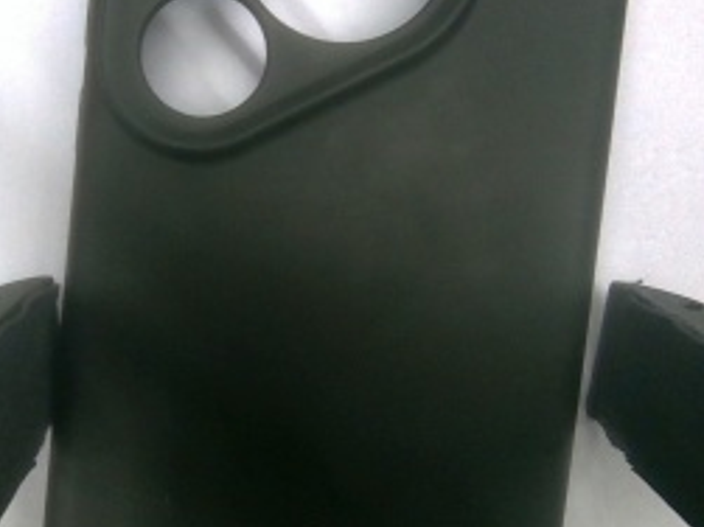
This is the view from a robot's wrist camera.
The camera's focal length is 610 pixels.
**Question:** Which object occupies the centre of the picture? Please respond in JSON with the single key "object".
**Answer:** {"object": "phone case"}

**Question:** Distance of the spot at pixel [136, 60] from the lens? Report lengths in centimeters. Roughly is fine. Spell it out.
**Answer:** Nine centimetres.

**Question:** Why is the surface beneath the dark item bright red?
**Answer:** The surface beneath the dark item is not red; it is whitish.

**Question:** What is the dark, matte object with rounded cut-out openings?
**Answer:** A phone case

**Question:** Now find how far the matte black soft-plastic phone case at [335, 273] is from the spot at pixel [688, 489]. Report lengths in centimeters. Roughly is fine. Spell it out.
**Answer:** Five centimetres.

